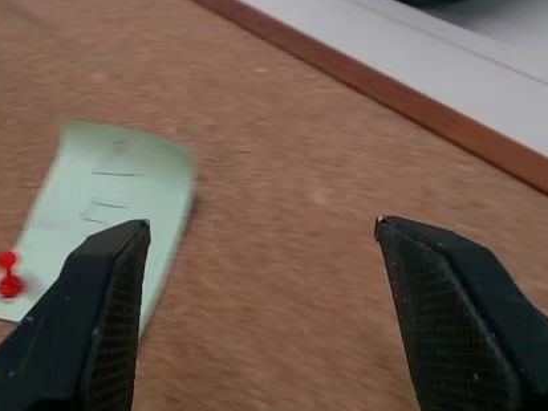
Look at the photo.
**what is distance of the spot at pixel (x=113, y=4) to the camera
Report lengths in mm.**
282 mm

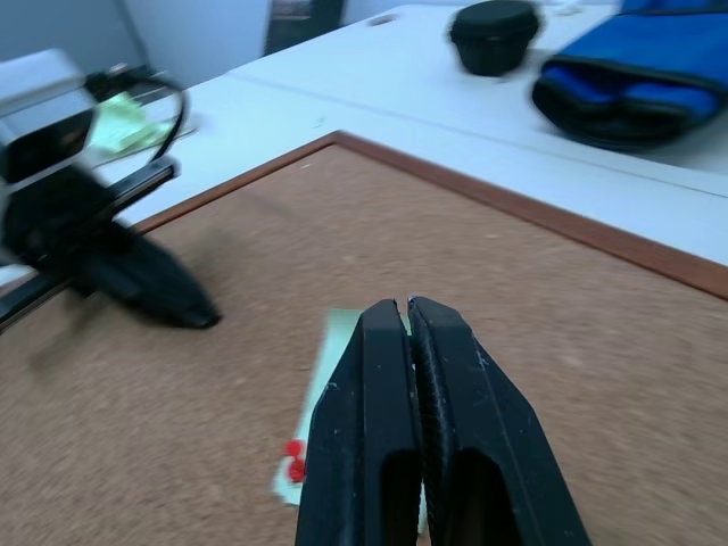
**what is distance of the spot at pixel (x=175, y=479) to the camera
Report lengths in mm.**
157 mm

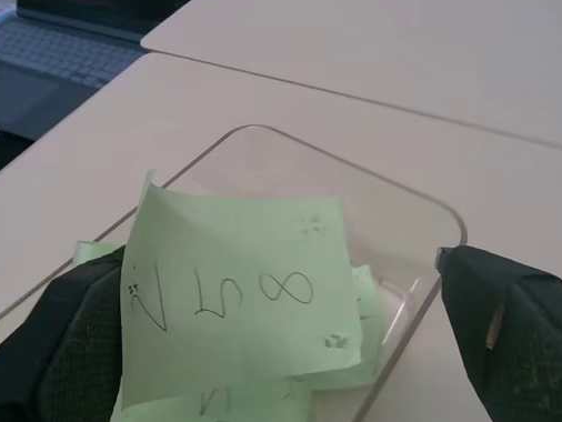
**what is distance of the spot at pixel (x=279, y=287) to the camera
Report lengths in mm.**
101 mm

